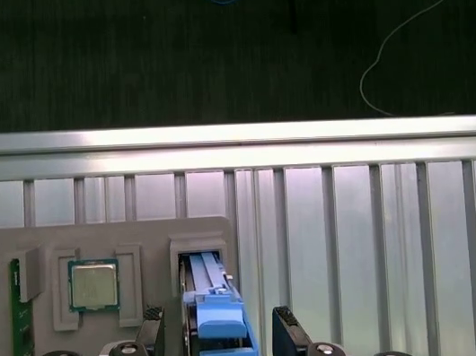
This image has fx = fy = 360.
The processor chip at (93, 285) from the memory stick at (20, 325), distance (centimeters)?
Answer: 5.7 cm
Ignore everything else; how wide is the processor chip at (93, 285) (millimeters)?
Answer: 35 mm
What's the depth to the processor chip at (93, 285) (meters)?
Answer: 0.256 m
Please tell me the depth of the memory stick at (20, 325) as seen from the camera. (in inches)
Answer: 9.8 in
